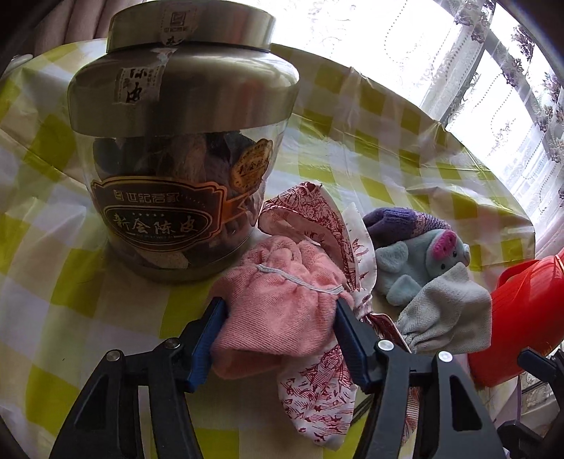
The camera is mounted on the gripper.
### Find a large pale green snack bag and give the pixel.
no large pale green snack bag visible

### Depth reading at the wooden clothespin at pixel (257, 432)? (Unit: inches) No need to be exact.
can't see any wooden clothespin

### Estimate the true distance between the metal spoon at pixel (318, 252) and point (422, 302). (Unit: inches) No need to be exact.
no metal spoon visible

